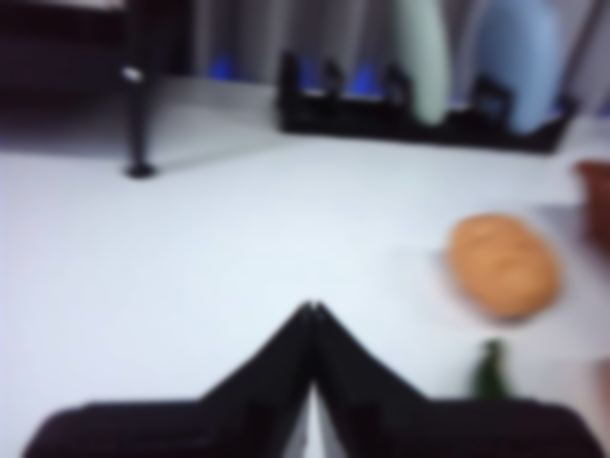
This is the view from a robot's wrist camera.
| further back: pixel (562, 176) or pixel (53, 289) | pixel (562, 176) |
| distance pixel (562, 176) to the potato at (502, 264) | 14.7 inches |
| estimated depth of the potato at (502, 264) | 10.9 inches |
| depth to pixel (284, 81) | 21.2 inches |
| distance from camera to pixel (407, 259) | 14.3 inches |
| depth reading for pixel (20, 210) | 13.4 inches |
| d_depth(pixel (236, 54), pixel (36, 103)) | 8.6 inches |
